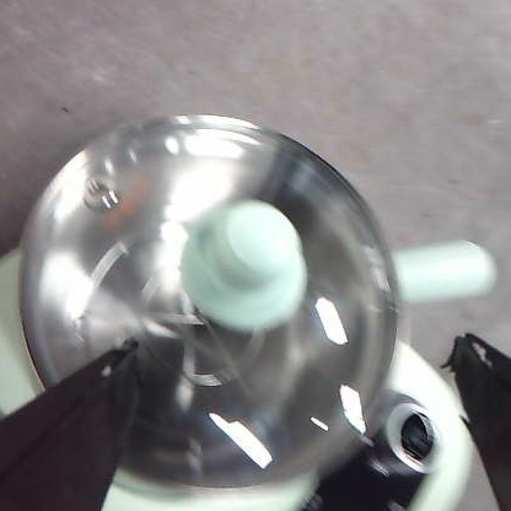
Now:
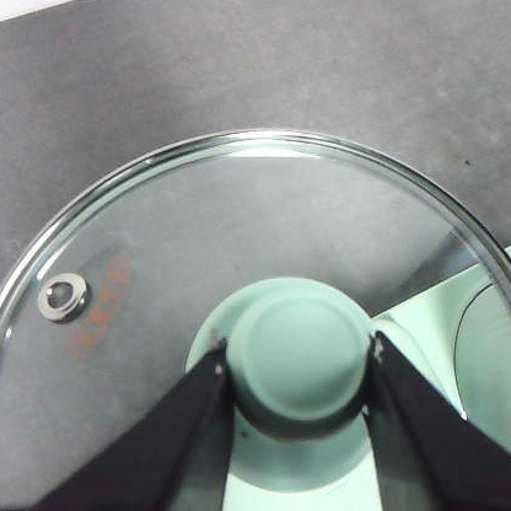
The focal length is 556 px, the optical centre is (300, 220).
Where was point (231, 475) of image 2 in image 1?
moved
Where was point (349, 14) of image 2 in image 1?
out of view
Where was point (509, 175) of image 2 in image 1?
[123, 118]
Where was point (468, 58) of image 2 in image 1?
out of view
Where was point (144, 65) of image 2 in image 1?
out of view
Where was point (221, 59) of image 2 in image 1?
out of view
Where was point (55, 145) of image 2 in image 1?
out of view
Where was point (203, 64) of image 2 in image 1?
out of view
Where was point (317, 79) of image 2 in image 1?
out of view
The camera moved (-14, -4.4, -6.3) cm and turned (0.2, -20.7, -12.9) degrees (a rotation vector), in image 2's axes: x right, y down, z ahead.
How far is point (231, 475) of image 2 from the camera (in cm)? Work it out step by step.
Same point in image 1: it moved, so can't triangulate
Depth ≈ 11.4 cm
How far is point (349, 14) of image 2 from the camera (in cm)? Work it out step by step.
Same point in image 1: out of view, so can't triangulate
Depth ≈ 53.7 cm
